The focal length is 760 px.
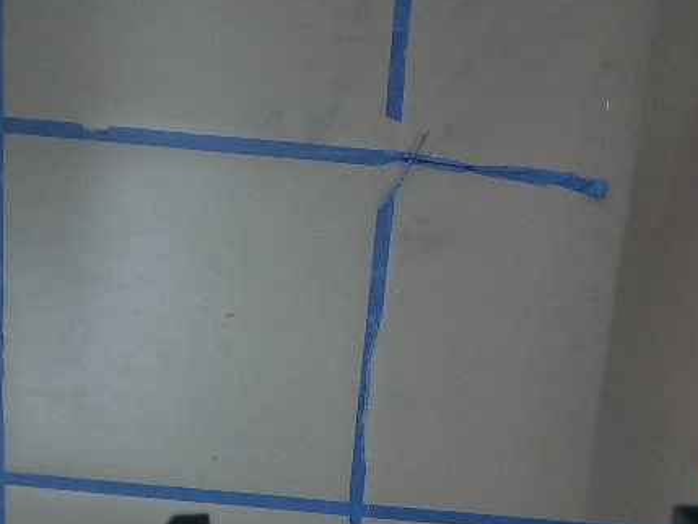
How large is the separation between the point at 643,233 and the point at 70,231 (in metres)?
0.359

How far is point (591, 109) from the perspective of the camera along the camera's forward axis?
449mm

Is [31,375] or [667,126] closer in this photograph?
[667,126]

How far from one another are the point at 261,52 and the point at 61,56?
0.121m

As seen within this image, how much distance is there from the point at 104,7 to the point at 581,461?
41.4cm

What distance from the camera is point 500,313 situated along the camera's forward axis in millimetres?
479

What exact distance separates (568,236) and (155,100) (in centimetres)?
26.7

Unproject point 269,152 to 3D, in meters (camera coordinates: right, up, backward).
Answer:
(-0.049, 0.067, -0.466)

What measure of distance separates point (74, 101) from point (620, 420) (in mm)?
400

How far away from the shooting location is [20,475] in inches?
20.48

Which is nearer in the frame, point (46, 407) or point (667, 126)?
point (667, 126)

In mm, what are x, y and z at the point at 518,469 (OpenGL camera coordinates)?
(113, -138, -499)

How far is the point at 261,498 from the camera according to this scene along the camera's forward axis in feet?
1.685

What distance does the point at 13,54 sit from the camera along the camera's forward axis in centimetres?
46.3

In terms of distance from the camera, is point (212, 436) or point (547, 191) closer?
point (547, 191)

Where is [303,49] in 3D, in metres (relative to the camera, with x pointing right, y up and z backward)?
(-0.027, 0.127, -0.452)

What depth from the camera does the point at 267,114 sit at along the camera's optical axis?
0.461 meters

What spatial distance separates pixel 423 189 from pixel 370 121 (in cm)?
5.3

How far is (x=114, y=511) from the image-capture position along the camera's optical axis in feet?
1.713

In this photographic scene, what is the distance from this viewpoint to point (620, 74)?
1.457 feet

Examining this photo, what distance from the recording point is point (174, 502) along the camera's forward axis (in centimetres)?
51.8
